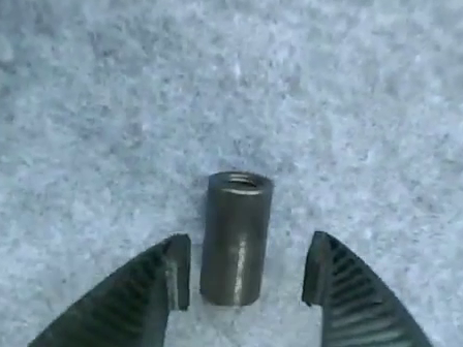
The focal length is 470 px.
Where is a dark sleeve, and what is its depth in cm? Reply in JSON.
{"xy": [237, 237], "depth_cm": 11.6}
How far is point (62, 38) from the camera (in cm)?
12.3
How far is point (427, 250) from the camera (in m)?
0.14
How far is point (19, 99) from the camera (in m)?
0.13
